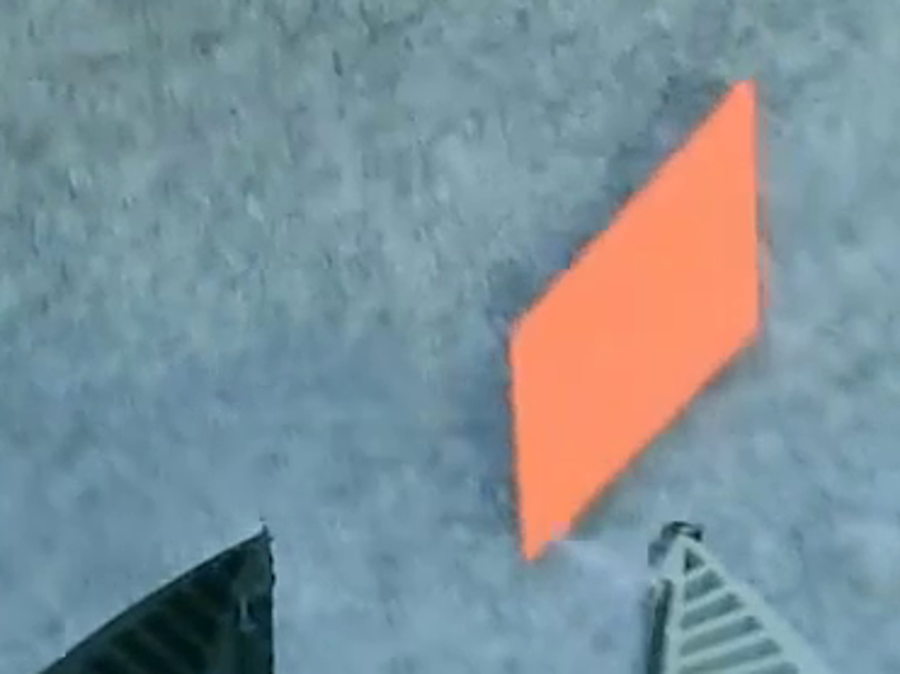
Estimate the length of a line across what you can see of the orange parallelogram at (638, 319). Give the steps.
Actual size ~ 2.6 cm
Edges: (573, 259), (707, 383)
Size in pixels = sqrt((707 - 573)**2 + (383 - 259)**2) = 183 px
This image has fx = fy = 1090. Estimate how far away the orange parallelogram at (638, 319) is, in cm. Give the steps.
Distance = focal length * actual size / size in pixels = 1090 * 2.6 / 183 = 15.5 cm
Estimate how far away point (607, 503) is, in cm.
17.1
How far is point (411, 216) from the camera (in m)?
0.170
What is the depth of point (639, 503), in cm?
17.0
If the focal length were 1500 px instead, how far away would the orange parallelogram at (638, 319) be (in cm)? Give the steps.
Distance = focal length * actual size / size in pixels = 1500 * 2.6 / 183 = 21.3 cm
